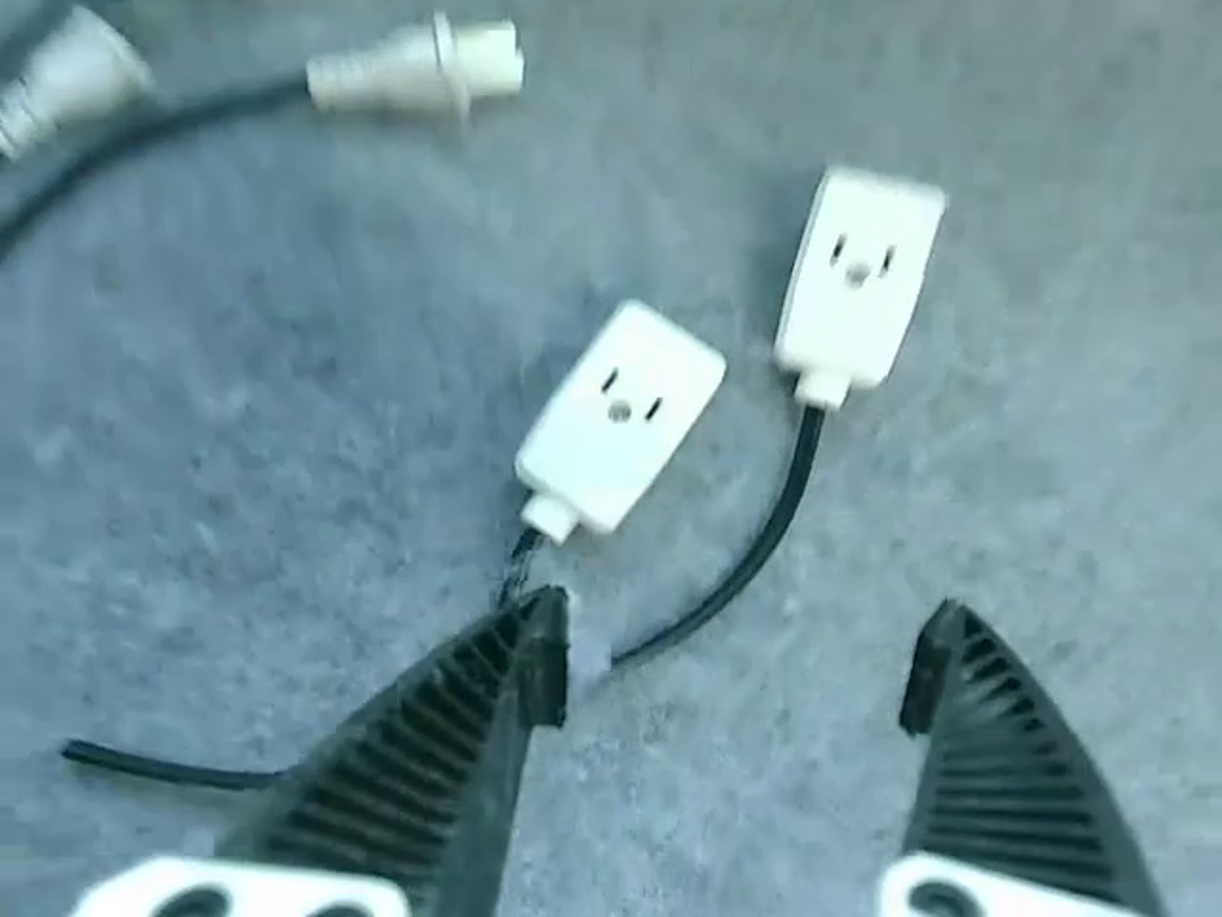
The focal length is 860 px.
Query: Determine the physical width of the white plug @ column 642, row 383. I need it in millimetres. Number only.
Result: 32
